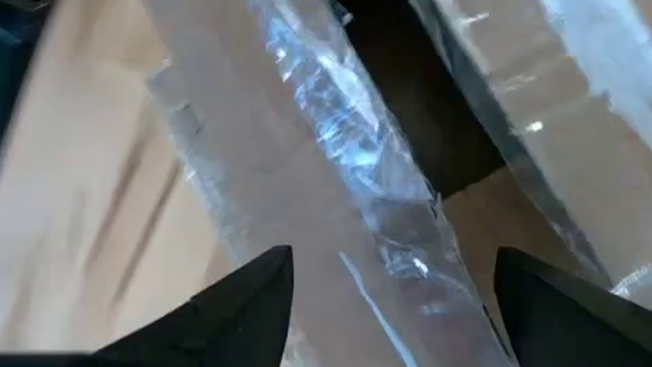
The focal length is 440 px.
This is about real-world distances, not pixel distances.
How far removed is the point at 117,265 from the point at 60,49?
0.163 meters

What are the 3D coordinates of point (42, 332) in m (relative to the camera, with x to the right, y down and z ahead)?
(-0.208, 0.110, 0.338)

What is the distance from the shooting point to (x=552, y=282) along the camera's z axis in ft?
0.263

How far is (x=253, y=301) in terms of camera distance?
0.075 metres

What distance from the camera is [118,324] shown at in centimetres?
32.1

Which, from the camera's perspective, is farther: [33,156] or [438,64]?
[33,156]

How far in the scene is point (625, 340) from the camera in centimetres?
6.0

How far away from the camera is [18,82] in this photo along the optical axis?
34.6 cm

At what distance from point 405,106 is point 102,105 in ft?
0.706

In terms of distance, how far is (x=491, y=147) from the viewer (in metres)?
0.255

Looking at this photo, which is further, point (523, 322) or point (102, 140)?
point (102, 140)

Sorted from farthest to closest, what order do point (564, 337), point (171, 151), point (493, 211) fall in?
point (171, 151) → point (493, 211) → point (564, 337)

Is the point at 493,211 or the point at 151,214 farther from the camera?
the point at 151,214

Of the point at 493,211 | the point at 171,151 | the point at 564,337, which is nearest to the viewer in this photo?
the point at 564,337

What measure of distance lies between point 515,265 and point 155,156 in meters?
0.276

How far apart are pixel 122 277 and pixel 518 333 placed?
0.297 m

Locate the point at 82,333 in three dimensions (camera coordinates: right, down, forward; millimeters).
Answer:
(-175, 108, 329)

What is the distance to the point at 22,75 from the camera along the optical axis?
0.346m

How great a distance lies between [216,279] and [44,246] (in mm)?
139

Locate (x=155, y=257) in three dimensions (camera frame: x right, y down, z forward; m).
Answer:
(-0.117, 0.051, 0.314)

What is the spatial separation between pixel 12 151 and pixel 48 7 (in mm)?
109

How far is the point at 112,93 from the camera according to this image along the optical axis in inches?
12.80

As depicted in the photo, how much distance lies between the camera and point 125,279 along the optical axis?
1.050ft
